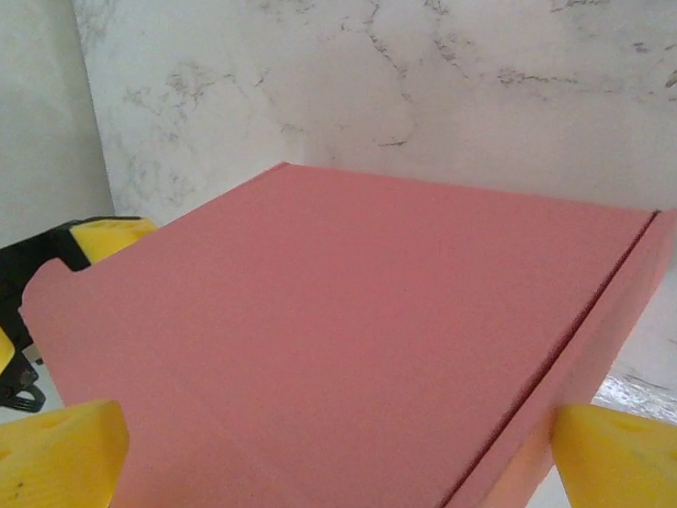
Between the point at column 323, row 233 and the point at column 657, row 441, which is at greater depth? Answer in a sentence.

The point at column 323, row 233 is more distant.

Camera distance of the point at column 465, row 298? Answer in a sentence.

Its depth is about 4.6in.

Which is the more faraway one, the point at column 86, row 499 or the point at column 469, row 257? Tell me briefly.

the point at column 469, row 257

how far between the point at column 323, row 233 and the point at column 469, row 257
Tell me briefly.

Close to 2.4in.

